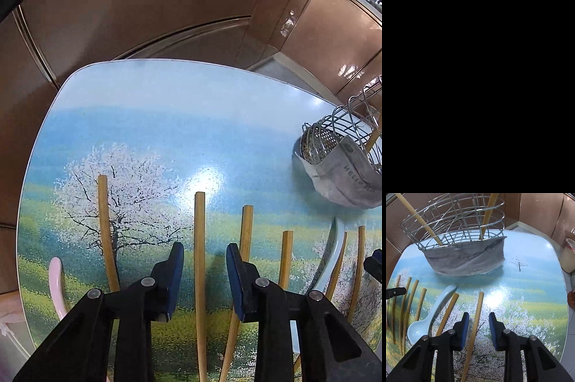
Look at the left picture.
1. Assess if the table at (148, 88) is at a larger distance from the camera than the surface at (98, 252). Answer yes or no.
yes
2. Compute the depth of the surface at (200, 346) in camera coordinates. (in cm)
11.2 centimetres
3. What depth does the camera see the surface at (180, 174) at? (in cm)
14.8 centimetres
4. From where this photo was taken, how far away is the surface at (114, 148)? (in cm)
14.9 centimetres
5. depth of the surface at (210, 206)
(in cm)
14.4 centimetres
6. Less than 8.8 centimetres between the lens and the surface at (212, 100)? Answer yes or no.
no
